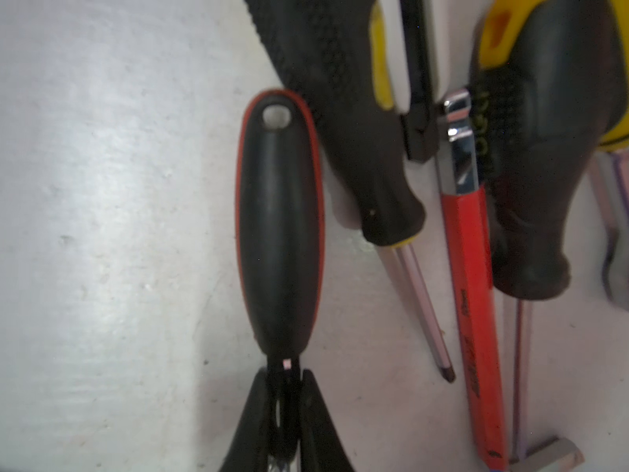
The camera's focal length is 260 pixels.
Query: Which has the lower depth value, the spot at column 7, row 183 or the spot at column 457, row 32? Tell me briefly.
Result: It's the spot at column 7, row 183.
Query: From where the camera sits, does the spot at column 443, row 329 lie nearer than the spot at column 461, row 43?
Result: no
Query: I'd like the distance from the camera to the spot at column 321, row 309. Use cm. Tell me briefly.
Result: About 9.5 centimeters.
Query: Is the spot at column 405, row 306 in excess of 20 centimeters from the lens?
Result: no
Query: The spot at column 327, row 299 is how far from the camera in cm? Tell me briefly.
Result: Maybe 9.5 centimeters.
